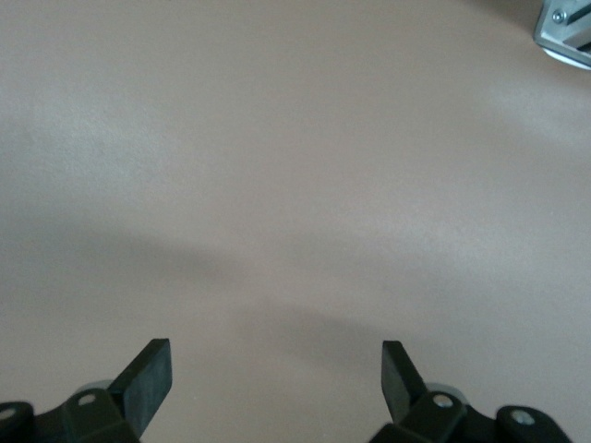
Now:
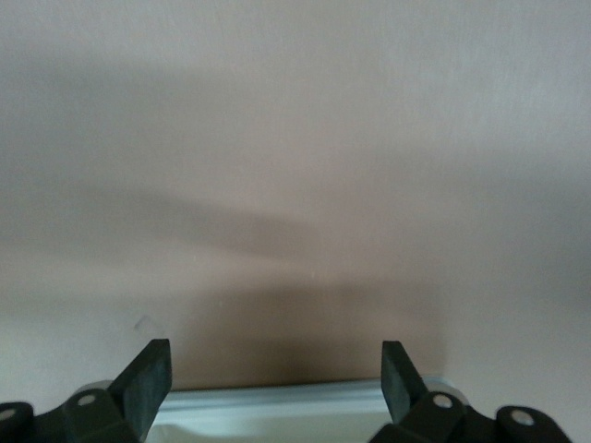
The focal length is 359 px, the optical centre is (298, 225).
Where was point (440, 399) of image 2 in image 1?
on the gripper
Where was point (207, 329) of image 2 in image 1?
out of view
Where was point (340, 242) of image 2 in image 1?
out of view
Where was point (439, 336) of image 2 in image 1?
out of view
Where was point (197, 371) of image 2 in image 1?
out of view
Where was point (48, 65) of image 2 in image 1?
out of view
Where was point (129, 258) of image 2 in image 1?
out of view
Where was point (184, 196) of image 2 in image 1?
out of view
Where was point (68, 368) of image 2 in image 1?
out of view
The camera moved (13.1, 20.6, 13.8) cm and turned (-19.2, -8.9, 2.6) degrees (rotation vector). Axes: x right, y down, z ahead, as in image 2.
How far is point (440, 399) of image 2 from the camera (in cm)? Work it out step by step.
Same point in image 1: it moves with the camera, so can't triangulate
Depth ≈ 10.5 cm
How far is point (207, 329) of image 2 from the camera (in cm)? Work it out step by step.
Same point in image 1: out of view, so can't triangulate
Depth ≈ 30.8 cm
